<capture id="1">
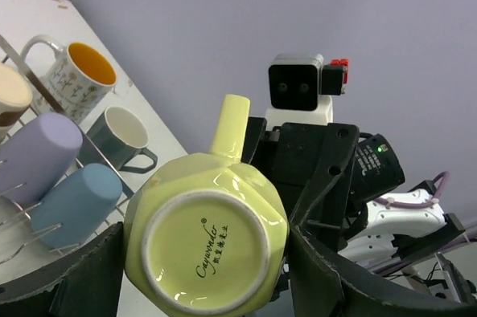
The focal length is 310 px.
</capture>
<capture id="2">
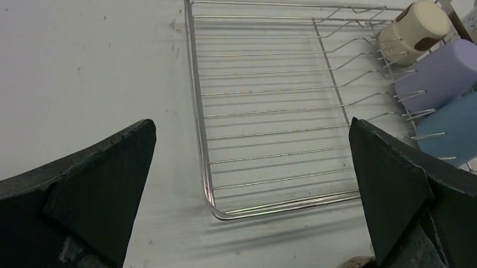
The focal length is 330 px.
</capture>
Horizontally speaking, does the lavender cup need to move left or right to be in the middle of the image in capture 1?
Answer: right
